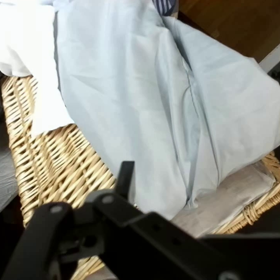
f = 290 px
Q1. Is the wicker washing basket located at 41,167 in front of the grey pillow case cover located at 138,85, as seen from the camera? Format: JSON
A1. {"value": false}

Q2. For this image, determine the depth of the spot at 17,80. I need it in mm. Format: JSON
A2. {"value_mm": 610}

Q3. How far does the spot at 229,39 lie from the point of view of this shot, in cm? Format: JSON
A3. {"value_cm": 178.6}

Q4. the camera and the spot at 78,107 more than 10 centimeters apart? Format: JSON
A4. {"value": true}

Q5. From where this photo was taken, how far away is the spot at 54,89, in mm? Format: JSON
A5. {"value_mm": 405}

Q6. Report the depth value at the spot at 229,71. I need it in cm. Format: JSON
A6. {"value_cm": 29.6}

